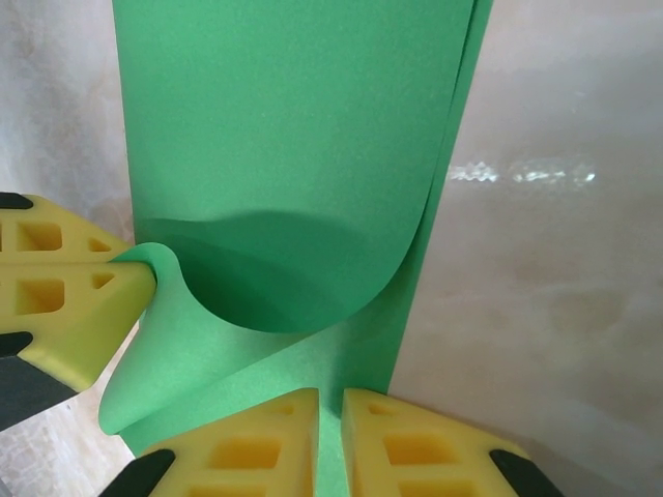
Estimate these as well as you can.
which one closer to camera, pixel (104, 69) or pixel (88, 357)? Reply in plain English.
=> For pixel (104, 69) versus pixel (88, 357), closer to the camera is pixel (88, 357).
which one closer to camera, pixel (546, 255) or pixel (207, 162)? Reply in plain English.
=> For pixel (546, 255) versus pixel (207, 162), closer to the camera is pixel (546, 255).
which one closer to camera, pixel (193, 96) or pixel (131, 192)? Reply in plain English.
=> For pixel (193, 96) versus pixel (131, 192), closer to the camera is pixel (193, 96).
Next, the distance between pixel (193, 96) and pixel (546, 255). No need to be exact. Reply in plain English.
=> Pixel (193, 96) and pixel (546, 255) are 0.09 m apart.
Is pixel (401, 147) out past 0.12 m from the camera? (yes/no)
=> no
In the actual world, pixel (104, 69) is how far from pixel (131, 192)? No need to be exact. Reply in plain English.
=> distance from pixel (104, 69) to pixel (131, 192) is roughly 0.04 m
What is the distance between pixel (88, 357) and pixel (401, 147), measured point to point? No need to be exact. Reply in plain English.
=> The straight-line distance between pixel (88, 357) and pixel (401, 147) is 0.09 m.
